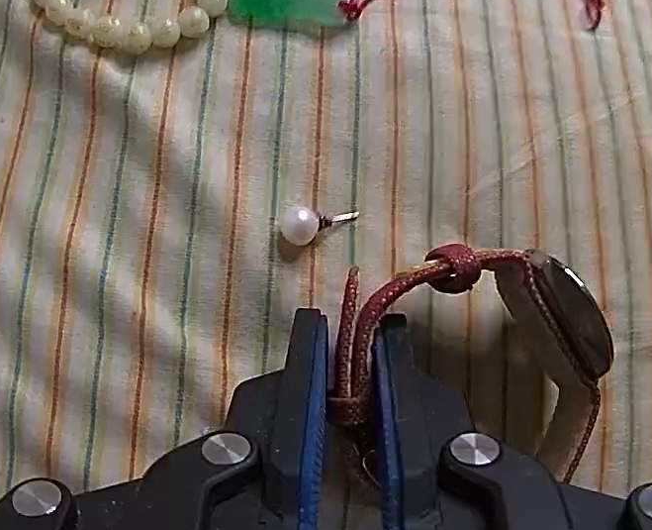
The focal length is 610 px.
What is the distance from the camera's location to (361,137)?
147 mm

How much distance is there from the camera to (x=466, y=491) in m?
0.075

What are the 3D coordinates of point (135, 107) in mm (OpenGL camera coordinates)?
(-46, 36, -136)

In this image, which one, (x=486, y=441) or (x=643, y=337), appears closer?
(x=486, y=441)

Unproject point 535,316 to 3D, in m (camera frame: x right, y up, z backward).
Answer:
(0.042, -0.011, -0.119)

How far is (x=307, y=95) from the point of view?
0.146 m

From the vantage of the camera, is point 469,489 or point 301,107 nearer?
point 469,489

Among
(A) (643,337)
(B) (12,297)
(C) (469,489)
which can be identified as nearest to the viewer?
(C) (469,489)

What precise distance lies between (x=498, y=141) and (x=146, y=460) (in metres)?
0.116

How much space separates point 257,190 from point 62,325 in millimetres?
55

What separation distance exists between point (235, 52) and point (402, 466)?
4.28 inches

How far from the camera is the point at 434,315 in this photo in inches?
5.59

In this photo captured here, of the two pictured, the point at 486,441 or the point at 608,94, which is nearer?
the point at 486,441

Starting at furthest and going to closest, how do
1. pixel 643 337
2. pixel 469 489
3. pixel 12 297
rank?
pixel 643 337 > pixel 12 297 > pixel 469 489

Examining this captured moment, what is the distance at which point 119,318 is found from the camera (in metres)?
0.129

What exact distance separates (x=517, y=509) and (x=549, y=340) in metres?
0.057

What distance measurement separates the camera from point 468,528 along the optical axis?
0.233 feet

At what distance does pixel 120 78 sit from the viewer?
0.137 m

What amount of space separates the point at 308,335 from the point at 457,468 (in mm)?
43

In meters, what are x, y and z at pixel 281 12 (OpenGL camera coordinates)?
(-0.012, 0.065, -0.149)

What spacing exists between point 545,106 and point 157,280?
4.39 inches

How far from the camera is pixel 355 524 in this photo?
13.0 cm

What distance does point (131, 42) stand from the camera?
137 mm
